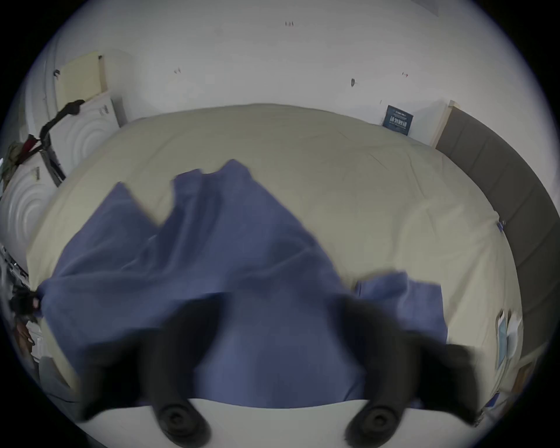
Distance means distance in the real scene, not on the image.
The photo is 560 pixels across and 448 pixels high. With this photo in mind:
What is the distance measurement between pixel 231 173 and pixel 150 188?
0.531 ft

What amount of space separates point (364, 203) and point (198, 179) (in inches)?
10.77

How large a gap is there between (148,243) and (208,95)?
94.5 cm

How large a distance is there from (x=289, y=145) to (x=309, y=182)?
0.460ft

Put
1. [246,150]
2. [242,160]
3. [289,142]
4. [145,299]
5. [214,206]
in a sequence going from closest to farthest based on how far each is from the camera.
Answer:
[145,299] → [214,206] → [242,160] → [246,150] → [289,142]

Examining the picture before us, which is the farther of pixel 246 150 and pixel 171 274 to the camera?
pixel 246 150

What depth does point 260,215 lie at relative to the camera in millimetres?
211

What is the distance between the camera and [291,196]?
23.8 cm

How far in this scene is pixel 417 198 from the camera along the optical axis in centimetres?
26.1

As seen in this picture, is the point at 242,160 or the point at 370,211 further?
the point at 242,160

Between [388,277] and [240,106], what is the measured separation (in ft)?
2.73

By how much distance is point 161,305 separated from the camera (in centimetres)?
13.1

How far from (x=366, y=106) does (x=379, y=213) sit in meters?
0.79

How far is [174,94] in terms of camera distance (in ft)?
2.21

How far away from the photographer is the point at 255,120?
18.47 inches

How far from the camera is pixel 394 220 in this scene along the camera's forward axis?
0.22 meters

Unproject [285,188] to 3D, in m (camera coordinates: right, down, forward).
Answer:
(0.009, -0.054, 0.248)

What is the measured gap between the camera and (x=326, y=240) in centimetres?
19.4

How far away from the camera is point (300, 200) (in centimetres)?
23.3

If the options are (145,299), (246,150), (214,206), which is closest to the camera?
(145,299)

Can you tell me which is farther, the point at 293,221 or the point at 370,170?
the point at 370,170

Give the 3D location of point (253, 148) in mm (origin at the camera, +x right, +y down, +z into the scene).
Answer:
(-56, -161, 327)

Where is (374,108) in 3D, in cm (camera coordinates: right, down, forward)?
(49.8, -61.0, 64.4)
